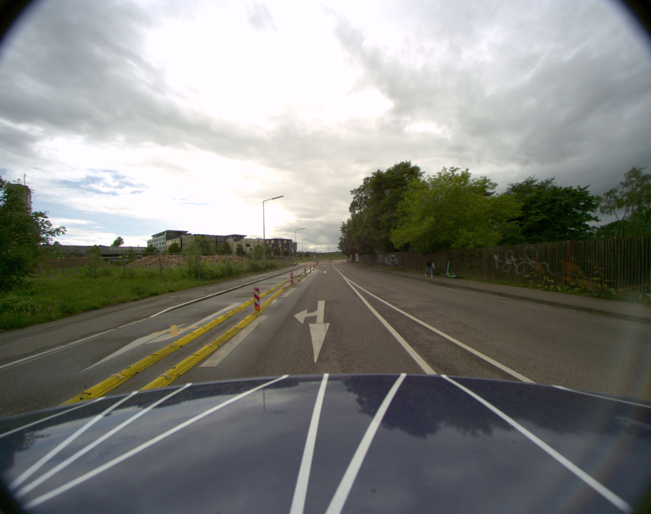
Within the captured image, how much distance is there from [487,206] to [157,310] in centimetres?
1835

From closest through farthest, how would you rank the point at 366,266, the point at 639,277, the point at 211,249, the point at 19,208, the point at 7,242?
the point at 639,277 < the point at 7,242 < the point at 19,208 < the point at 366,266 < the point at 211,249

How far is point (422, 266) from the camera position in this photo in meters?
20.9

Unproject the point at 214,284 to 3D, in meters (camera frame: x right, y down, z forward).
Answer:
(-7.26, 1.60, 14.81)

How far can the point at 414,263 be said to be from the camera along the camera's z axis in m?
22.7

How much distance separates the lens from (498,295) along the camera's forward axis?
31.9 ft

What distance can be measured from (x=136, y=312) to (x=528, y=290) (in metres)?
15.7

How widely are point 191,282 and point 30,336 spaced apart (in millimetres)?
8046

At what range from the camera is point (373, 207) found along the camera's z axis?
3140 cm

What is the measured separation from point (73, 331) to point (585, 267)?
53.6 ft

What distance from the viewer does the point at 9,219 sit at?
10760 millimetres

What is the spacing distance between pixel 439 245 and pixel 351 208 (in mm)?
21253

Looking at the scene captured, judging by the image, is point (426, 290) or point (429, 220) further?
point (429, 220)

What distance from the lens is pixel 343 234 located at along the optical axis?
6732 cm

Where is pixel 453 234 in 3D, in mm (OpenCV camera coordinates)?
(8815, -1728, 15945)

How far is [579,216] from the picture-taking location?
144 ft

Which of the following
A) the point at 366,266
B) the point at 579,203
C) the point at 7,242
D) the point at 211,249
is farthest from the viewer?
the point at 211,249

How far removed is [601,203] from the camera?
5194 centimetres

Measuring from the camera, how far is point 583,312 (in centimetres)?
667

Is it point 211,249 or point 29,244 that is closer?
point 29,244

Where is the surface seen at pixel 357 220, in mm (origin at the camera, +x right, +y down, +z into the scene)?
(4387, -5612, 32734)

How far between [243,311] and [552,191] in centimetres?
6515

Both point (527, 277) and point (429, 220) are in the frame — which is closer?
point (527, 277)
